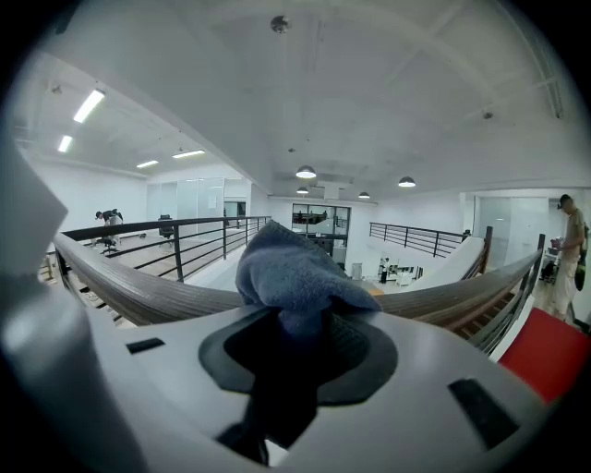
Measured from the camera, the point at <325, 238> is 28.6 ft away.
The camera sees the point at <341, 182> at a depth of 20.5 ft.
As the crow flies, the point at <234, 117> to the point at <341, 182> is 17.5 ft.
